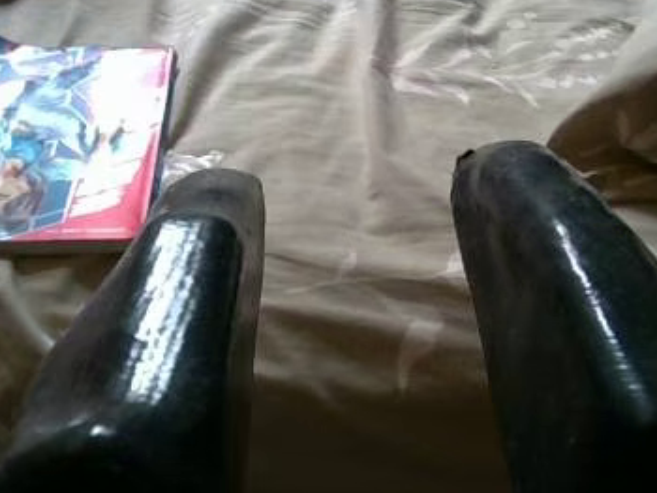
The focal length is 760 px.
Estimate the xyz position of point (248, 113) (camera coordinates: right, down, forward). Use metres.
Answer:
(-0.063, -0.104, 0.586)

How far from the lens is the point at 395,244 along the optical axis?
505mm

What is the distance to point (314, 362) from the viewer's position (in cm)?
46.4

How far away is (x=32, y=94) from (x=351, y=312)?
0.989ft

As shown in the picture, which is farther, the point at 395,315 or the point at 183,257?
the point at 395,315

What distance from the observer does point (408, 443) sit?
19.14 inches

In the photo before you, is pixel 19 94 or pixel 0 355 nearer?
pixel 0 355

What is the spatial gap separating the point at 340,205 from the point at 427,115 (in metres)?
0.127

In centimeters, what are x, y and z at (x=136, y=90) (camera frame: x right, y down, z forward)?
(-15.0, -12.1, 58.1)

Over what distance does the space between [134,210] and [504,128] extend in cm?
29.4

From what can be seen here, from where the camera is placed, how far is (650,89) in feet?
1.677

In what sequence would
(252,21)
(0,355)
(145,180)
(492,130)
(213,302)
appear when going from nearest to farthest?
1. (213,302)
2. (0,355)
3. (145,180)
4. (492,130)
5. (252,21)

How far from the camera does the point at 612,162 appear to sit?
1.785 ft

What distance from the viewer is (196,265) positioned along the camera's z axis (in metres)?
0.067

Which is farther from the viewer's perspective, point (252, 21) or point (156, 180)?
point (252, 21)

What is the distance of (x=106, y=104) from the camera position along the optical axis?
567 mm

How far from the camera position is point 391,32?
2.205 feet

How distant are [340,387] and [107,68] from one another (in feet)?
1.057

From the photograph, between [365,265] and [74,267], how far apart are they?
0.606 feet

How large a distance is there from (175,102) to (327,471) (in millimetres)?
299

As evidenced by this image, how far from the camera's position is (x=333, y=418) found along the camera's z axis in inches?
18.51

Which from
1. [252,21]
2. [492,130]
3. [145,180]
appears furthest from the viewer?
[252,21]

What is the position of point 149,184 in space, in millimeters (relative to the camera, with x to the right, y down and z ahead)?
(-122, -42, 509)
